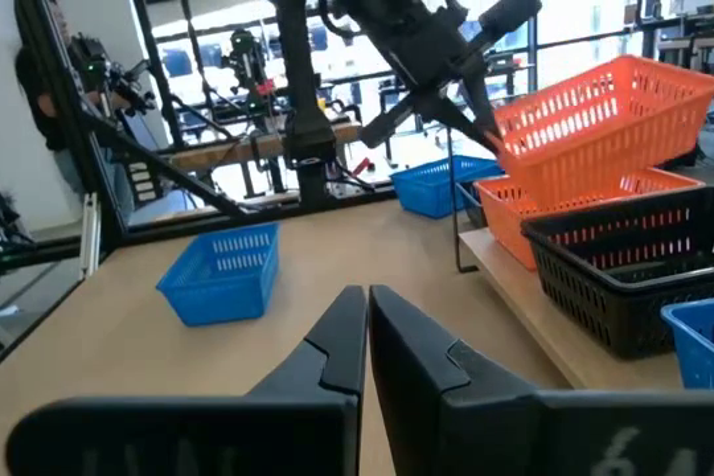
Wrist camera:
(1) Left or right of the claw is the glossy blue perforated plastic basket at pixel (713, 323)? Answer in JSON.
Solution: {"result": "right"}
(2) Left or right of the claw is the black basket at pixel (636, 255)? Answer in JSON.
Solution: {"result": "right"}
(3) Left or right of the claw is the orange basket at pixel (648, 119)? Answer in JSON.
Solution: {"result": "right"}
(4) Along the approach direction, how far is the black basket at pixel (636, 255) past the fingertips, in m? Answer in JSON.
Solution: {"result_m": 0.239}
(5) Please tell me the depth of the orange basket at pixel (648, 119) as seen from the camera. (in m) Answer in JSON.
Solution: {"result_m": 0.355}
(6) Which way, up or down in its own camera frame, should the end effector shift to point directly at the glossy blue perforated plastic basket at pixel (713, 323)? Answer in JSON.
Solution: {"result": "down"}
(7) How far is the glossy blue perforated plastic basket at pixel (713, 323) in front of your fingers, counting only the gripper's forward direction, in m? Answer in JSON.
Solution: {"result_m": 0.101}
